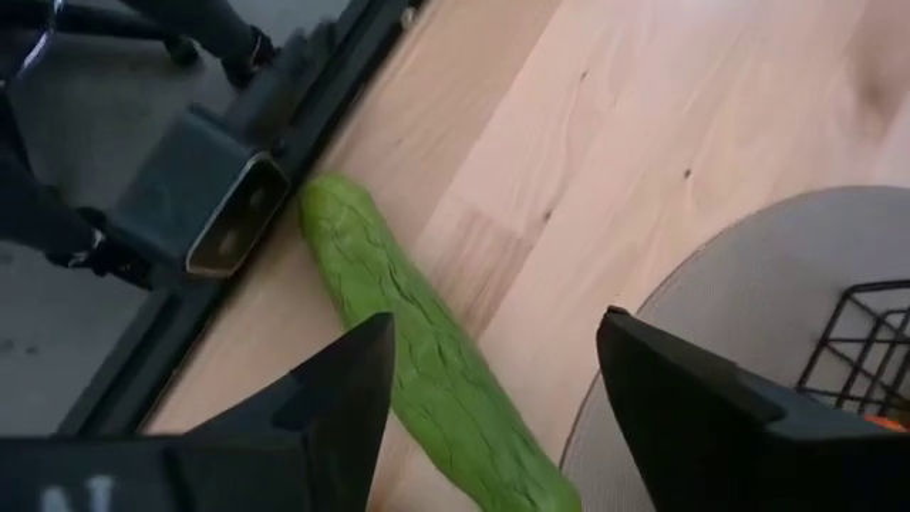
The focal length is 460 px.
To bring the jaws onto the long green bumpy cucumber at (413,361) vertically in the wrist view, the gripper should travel 3.2cm down.
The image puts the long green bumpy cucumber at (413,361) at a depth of 15.4cm.
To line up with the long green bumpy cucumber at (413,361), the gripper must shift left.
